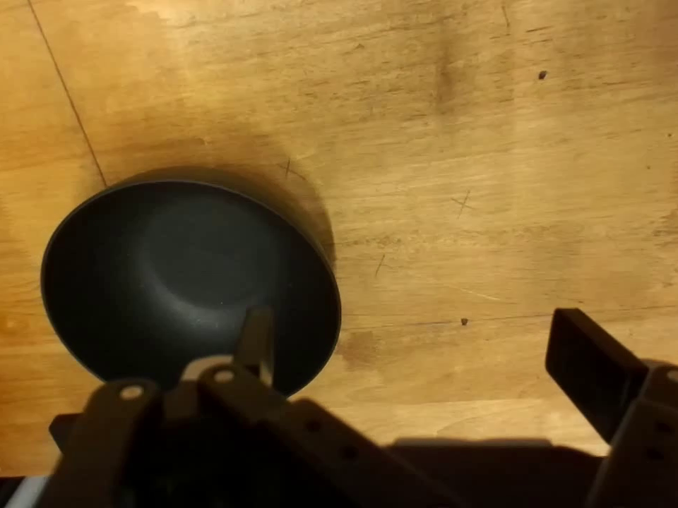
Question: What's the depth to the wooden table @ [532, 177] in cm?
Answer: 31.1

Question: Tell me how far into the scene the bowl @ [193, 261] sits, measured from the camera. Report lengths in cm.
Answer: 33.8

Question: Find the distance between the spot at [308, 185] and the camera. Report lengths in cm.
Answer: 31.7

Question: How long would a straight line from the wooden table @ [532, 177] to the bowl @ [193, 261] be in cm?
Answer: 21.8

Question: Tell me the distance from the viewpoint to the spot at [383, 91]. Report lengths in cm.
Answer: 28.8

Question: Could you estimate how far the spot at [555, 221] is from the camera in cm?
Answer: 32.6

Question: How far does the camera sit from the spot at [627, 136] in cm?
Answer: 29.7

